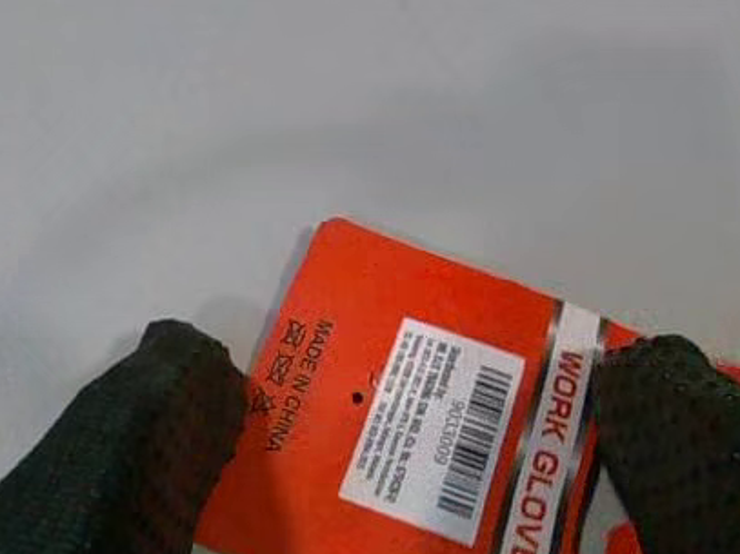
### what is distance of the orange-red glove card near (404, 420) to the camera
About 4.0 in

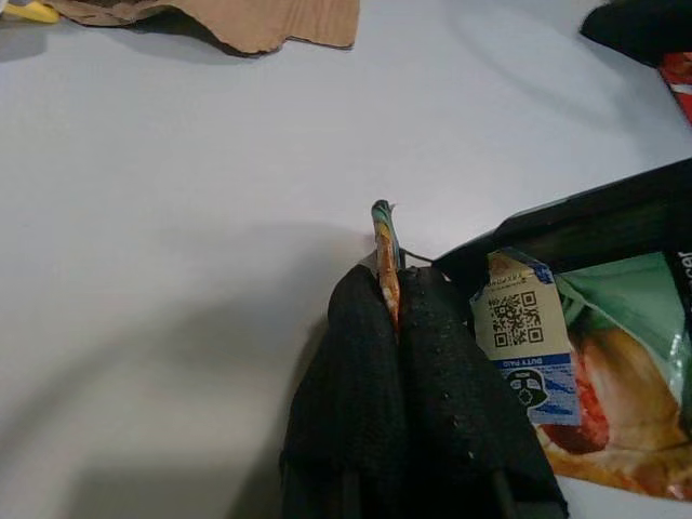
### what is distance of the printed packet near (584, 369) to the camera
About 3.1 in

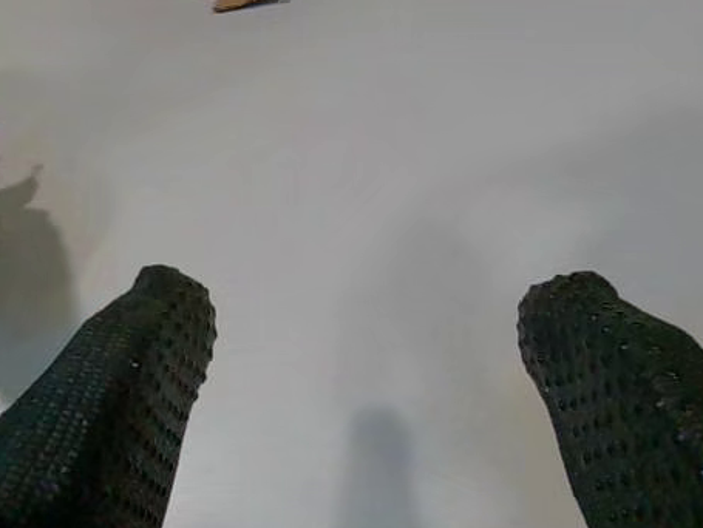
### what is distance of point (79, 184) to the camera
About 10.1 in

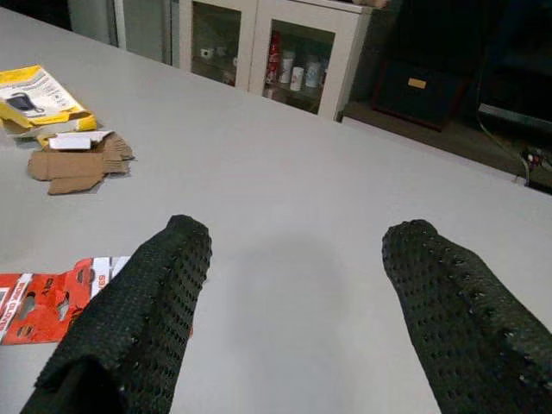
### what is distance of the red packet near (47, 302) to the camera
About 9.2 in

